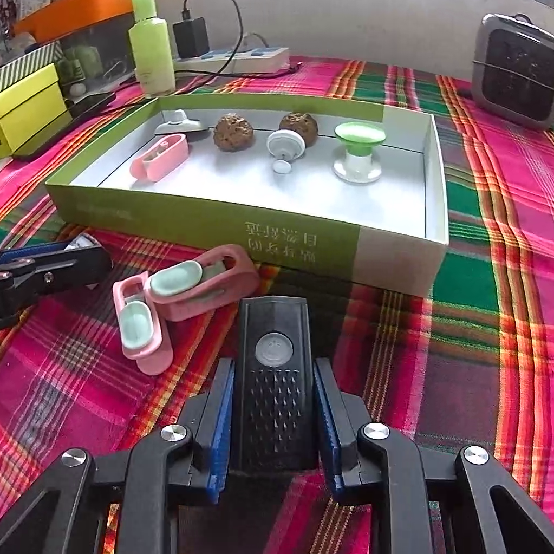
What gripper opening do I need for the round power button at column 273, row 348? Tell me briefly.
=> I'd estimate 1.3 cm.
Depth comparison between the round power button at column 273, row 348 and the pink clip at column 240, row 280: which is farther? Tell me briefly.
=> Looks like the pink clip.
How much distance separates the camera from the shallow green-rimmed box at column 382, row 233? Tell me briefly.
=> The shallow green-rimmed box at column 382, row 233 sits about 12.6 cm away.
